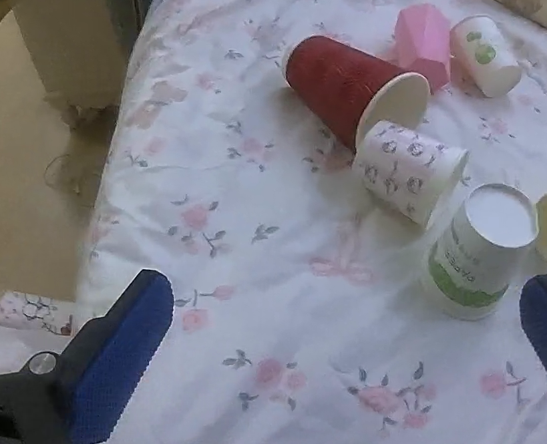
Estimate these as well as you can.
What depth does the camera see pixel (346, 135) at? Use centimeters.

Looks like 33.1 centimeters.

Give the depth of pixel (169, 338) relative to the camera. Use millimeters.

253 millimeters, roughly.

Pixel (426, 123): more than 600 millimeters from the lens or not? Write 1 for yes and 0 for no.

0

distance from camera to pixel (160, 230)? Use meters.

Somewhere near 0.300 meters.

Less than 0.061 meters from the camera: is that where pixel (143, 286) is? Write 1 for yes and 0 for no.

0

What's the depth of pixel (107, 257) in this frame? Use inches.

The camera is 11.3 inches from pixel (107, 257).

